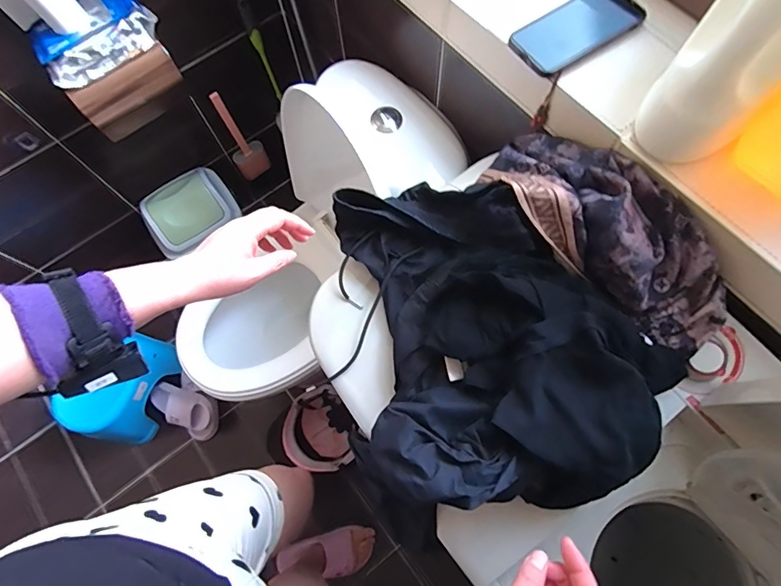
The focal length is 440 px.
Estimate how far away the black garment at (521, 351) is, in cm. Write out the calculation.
Edge pixels: (422, 183), (422, 546)
True size ≈ 39.8 cm
Size in pixels = 546 − 183 = 363 px
Distance = focal length × true size / size in pixels = 440 × 39.8 / 363 = 48.2 cm
